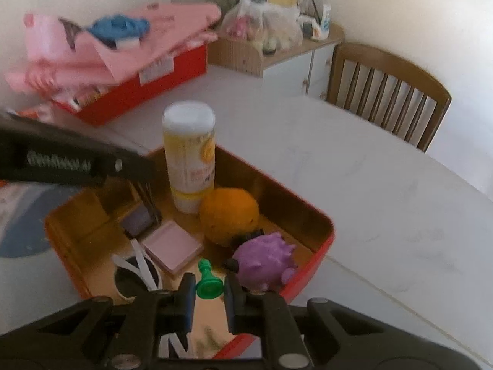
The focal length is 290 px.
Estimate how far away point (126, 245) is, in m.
0.28
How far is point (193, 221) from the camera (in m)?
0.29
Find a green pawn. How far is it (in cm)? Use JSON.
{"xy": [209, 288], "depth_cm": 13.7}
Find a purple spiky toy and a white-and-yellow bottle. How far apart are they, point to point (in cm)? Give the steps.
Purple spiky toy: pixel (266, 265), depth ≈ 20.4 cm
White-and-yellow bottle: pixel (188, 122), depth ≈ 21.9 cm
Difference across the image ≈ 12.5 cm
Depth difference = 21.9 - 20.4 = 1.5 cm
Distance = √(difference across the image² + depth difference²) = √(12.5² + 1.5²) = 12.6 cm
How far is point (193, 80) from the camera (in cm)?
53.5
